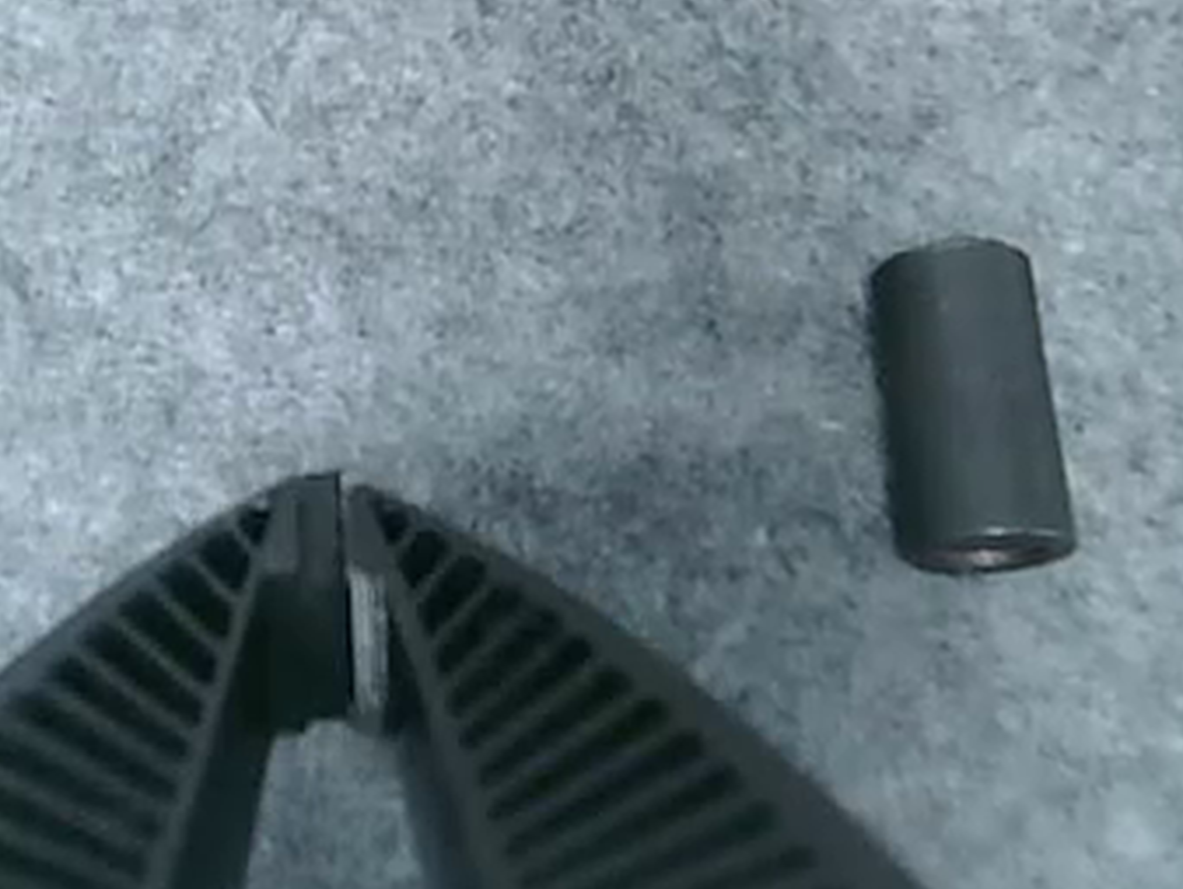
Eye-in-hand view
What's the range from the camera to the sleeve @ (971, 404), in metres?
0.171

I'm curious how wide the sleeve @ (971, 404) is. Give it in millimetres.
18

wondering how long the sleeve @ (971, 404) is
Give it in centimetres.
3.7

